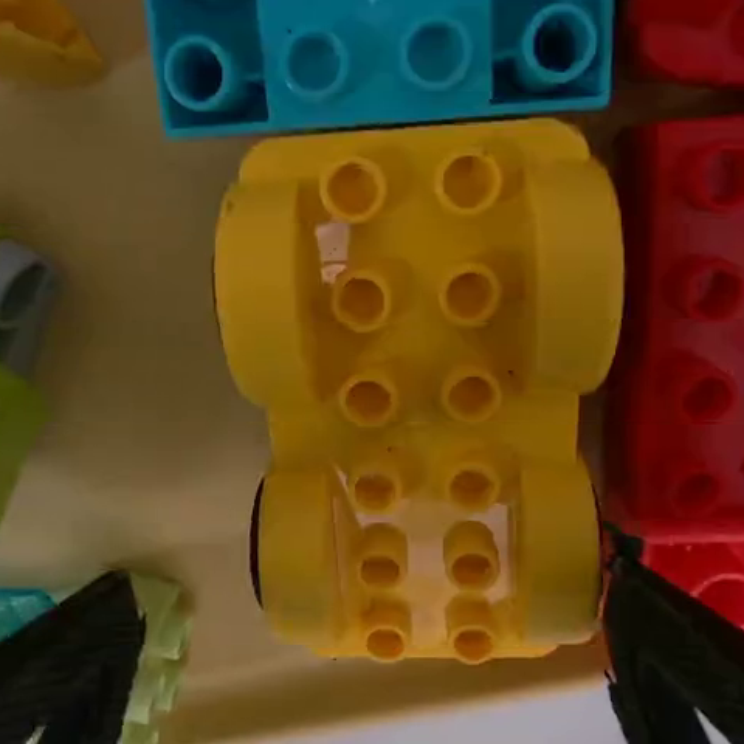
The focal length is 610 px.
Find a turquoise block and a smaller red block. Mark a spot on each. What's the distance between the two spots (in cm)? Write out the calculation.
Turquoise block: pixel (378, 64), depth ~ 8.4 cm
Smaller red block: pixel (743, 595), depth ~ 10.4 cm
Offset in the image plane ~ 10.4 cm
Depth offset = 10.4 - 8.4 = 2.0 cm
Straight-line distance = sqrt(offset in the image plane**2 + depth offset**2) = sqrt(10.4**2 + 2.0**2) = 10.6 cm
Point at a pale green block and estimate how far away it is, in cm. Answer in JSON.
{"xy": [155, 668], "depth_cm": 12.2}
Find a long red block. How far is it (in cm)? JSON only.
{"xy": [743, 310], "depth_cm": 8.9}
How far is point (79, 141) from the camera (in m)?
0.109
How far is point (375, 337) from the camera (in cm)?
9.1
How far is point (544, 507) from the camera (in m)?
0.094
